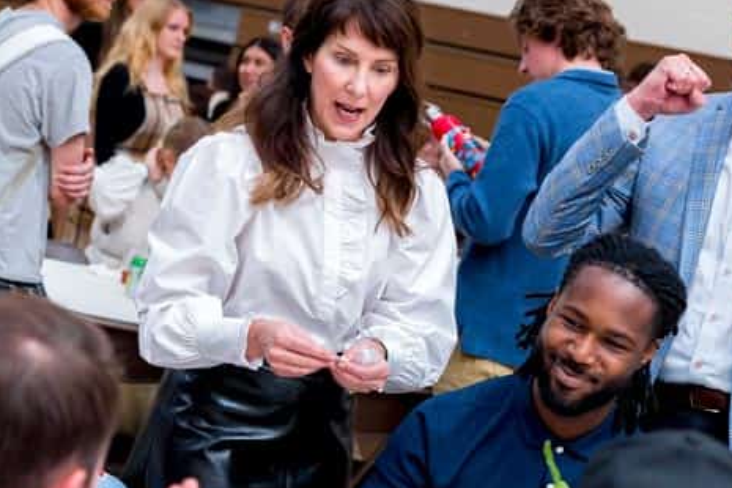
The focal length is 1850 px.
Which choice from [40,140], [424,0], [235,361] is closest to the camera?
[235,361]

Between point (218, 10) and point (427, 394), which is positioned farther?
point (218, 10)

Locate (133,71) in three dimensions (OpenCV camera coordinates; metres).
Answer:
(-0.87, -0.64, 6.88)

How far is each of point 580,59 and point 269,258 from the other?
152 centimetres

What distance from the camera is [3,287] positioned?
4.24 meters

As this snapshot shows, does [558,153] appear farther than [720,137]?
Yes

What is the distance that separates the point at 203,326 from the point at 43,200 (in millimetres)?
1312

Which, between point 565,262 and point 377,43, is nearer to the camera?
point 377,43

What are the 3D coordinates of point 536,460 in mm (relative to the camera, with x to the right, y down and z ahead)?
(292, 372, 3186)

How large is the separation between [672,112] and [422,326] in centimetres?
61

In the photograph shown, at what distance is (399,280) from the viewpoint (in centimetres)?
337

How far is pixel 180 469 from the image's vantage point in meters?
3.19

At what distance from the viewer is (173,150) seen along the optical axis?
5935mm

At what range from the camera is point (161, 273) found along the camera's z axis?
3218mm

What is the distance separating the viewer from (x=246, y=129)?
330cm

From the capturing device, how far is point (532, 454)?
3.19 metres

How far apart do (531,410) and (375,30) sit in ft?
2.35

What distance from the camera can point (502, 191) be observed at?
4335mm

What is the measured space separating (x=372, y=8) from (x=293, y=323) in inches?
22.4

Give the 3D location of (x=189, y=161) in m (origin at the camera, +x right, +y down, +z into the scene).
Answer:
(-0.31, -0.15, 3.26)

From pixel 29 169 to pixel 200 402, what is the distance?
1251mm

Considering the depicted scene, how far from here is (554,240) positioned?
3.64 metres

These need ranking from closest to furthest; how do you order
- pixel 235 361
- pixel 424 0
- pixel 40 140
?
1. pixel 235 361
2. pixel 40 140
3. pixel 424 0
